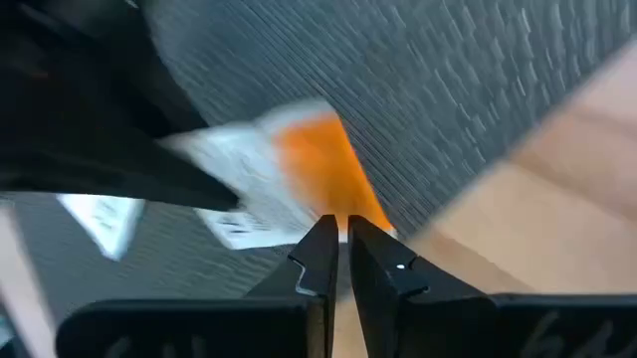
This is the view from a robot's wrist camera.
Question: Where along the depth axis is point (581, 28), counting from the camera?
Options: 6.9 inches | 3.7 inches | 24.0 inches | 12.8 inches
Answer: 3.7 inches

Question: Estimate the depth separation of point (23, 262) relative to point (162, 286).
Options: 3.6 inches | 5.7 inches
Answer: 3.6 inches

Question: Which of these is closer to the viewer: point (293, 285) or point (564, 88)?
Options: point (564, 88) | point (293, 285)
Answer: point (293, 285)

Question: Tell me the distance from the viewpoint to point (588, 89).
Options: 0.8 inches | 3.7 inches | 2.2 inches | 1.3 inches
Answer: 3.7 inches

Question: Range to point (114, 79)?
Options: 1.9 inches | 2.8 inches | 5.6 inches | 3.9 inches
Answer: 3.9 inches

Question: dist point (162, 286) to point (23, 262)?
Options: 3.6 inches | 7.4 inches | 1.7 inches
Answer: 7.4 inches

Question: What's the distance between point (581, 28) and point (293, 285)?
Options: 4.3 inches | 6.2 inches | 2.9 inches
Answer: 4.3 inches

